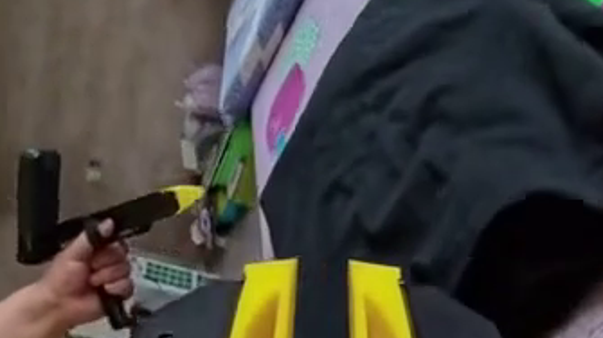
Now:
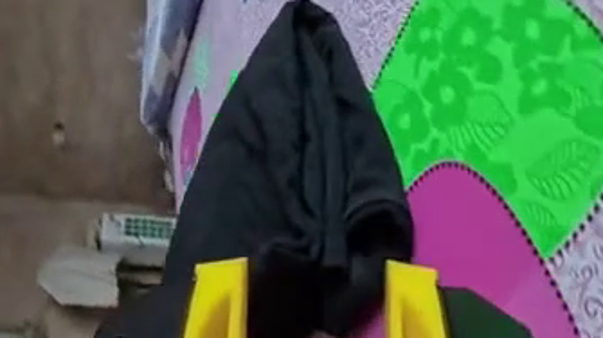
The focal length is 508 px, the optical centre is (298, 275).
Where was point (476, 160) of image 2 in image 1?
out of view
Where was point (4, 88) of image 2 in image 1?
[49, 115]
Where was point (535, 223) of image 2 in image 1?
out of view
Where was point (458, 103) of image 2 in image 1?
out of view
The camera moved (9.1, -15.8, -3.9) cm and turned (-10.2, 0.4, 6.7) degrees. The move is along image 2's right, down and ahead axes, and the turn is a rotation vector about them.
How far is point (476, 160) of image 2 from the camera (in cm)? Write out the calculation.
Same point in image 1: out of view, so can't triangulate
Depth by eye ≈ 17.5 cm
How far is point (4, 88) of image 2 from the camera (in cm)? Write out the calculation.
Same point in image 1: (49, 115)
Lens distortion: too large to triangulate
Depth by eye ≈ 268.3 cm
